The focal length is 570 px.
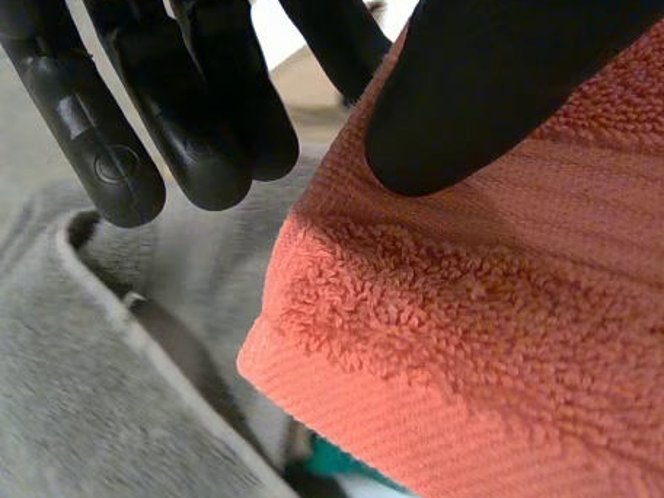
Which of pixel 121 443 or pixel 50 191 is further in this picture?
pixel 50 191

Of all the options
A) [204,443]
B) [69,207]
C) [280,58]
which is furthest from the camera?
[280,58]

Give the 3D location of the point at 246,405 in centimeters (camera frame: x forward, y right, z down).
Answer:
(21.7, -3.2, 5.9)

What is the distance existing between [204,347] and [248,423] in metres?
0.035

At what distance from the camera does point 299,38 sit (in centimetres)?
47.0

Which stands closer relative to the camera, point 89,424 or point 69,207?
point 89,424

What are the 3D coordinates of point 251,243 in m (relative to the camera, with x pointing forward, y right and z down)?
(0.242, -0.035, -0.002)

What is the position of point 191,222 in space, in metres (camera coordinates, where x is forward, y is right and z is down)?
(0.251, -0.063, -0.012)

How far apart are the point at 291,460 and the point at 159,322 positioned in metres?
0.073

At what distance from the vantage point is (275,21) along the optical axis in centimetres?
54.1

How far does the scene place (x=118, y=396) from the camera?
0.213 m

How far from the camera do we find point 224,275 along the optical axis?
239mm

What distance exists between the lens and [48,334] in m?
0.221

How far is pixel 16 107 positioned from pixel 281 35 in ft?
0.934

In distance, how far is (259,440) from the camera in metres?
0.211

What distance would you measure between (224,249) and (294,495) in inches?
3.96

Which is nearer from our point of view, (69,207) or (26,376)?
(26,376)

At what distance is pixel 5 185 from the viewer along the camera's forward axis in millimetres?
570

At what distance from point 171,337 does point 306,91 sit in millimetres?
175

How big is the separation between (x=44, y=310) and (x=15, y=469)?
6.9 centimetres

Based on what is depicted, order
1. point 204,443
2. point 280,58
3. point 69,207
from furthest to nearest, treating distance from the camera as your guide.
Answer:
point 280,58 → point 69,207 → point 204,443

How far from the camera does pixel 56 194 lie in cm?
32.6

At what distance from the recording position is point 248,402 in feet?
0.714
